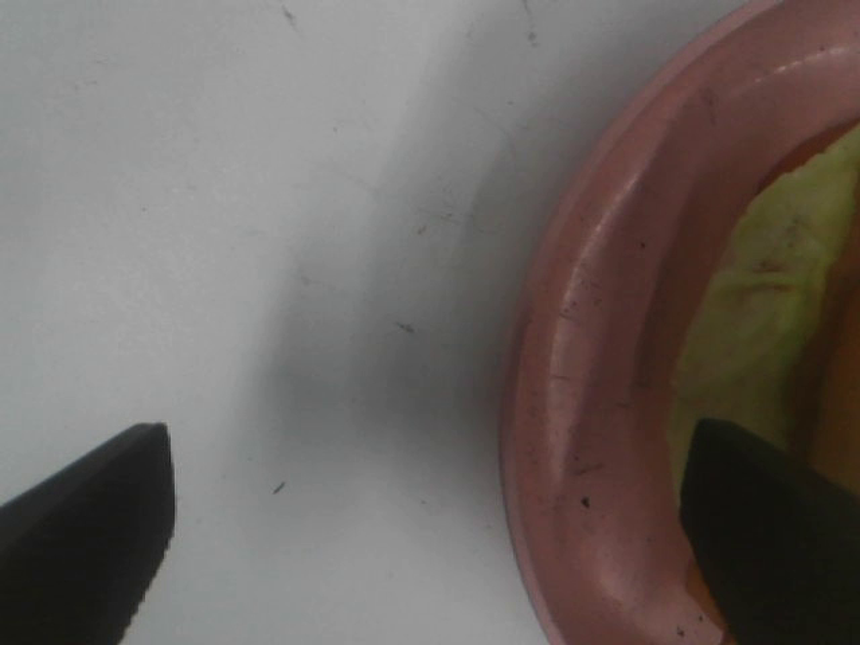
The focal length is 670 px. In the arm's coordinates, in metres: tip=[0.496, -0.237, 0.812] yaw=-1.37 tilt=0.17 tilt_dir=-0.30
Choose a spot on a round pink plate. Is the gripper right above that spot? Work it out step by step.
Round pink plate: pixel (632, 249)
Going straight down, the gripper lands at: (406, 369)
Error right in the picture ≈ 0.058 m
Error up in the picture ≈ 0.032 m
Picture right, in the arm's axes = (cos(yaw), sin(yaw)) = (cos(-1.37), sin(-1.37)) = (0.199, -0.980)
Picture up, in the arm's axes = (-sin(yaw), cos(yaw)) = (0.980, 0.199)
Move = error right × picture right + error up × picture up = 0.058 × (0.199, -0.980) + 0.032 × (0.980, 0.199) = (0.043, -0.050) m
Goal = tip + move = (0.496, -0.237) + (0.043, -0.050) = (0.539, -0.287) m
Length of the move = √(0.043² + (-0.050)²) = 0.066 m
Lined up (within 0.02 m)? 0.066 ≥ 0.02, so no
